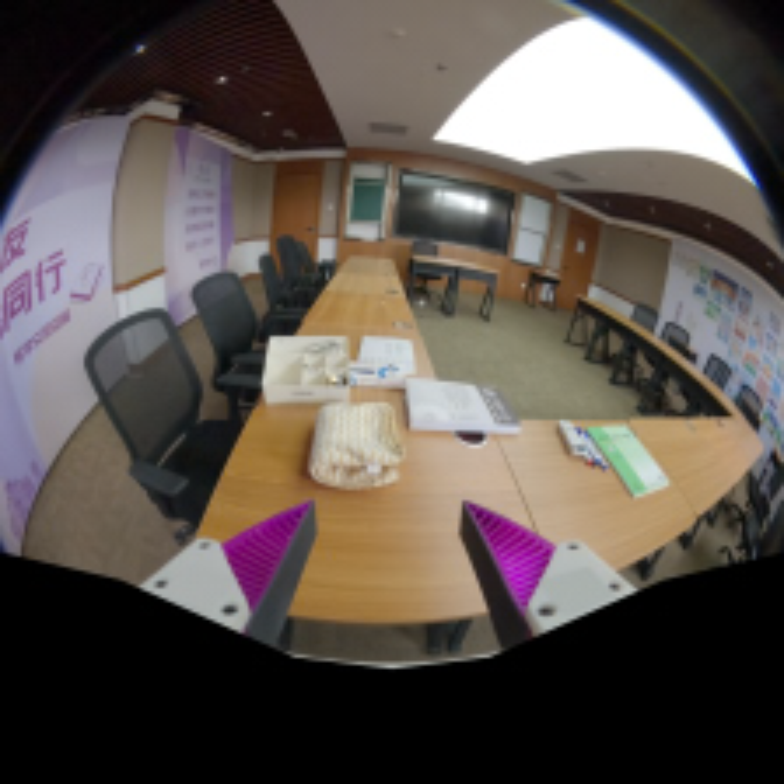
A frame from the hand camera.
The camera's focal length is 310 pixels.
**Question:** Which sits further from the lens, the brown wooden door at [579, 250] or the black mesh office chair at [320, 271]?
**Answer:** The brown wooden door.

